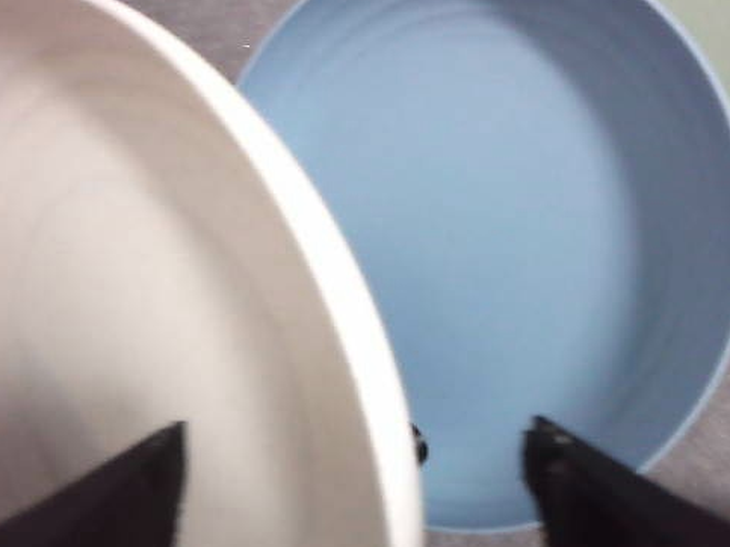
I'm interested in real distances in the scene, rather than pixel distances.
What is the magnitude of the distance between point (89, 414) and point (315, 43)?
155 mm

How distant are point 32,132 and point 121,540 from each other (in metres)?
0.112

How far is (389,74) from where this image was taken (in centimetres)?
25.9

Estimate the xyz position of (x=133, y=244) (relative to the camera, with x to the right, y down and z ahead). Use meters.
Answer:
(-0.055, -0.007, 0.163)

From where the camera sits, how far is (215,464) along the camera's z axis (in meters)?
0.156

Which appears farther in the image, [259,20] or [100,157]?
[259,20]

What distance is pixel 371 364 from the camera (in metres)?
0.093

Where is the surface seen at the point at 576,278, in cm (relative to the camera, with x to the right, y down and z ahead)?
(7.0, 0.2, 22.9)

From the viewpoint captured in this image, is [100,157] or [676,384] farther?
[676,384]

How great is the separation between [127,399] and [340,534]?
0.244 ft

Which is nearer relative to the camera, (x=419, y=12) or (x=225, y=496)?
(x=225, y=496)

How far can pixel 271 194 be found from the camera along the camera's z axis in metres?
0.096

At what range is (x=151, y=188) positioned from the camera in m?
0.155

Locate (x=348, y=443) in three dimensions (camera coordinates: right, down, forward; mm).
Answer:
(-3, 31, 122)

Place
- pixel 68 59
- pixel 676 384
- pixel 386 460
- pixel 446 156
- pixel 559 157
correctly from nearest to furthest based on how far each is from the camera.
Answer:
pixel 386 460 → pixel 68 59 → pixel 676 384 → pixel 559 157 → pixel 446 156

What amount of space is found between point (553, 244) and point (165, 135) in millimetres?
140

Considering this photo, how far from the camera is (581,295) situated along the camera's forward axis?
228 mm

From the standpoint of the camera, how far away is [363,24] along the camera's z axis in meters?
0.254

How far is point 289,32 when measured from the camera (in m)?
0.258

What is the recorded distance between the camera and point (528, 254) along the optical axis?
23.9cm

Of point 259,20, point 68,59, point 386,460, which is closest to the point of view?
point 386,460

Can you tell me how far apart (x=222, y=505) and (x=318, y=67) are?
0.171m

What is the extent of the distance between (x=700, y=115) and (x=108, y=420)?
0.593 feet
